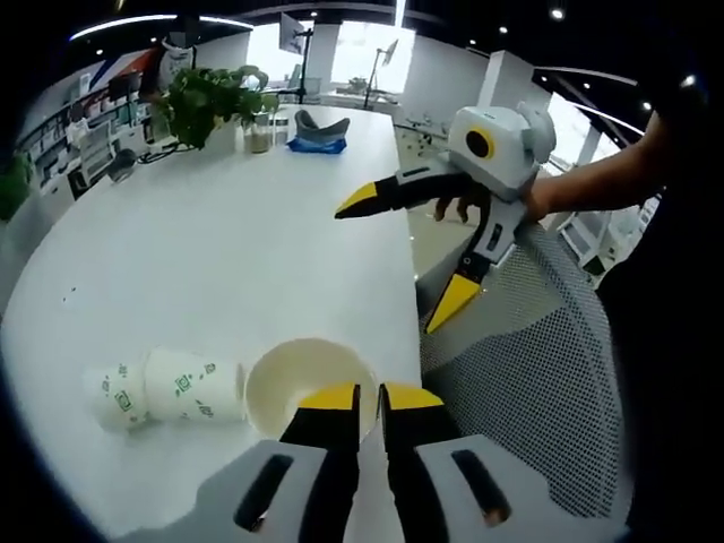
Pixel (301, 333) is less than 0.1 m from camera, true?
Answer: no
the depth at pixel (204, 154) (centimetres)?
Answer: 56.1 cm
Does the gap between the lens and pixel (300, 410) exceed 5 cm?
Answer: yes
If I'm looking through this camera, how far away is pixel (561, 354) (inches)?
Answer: 6.0 in
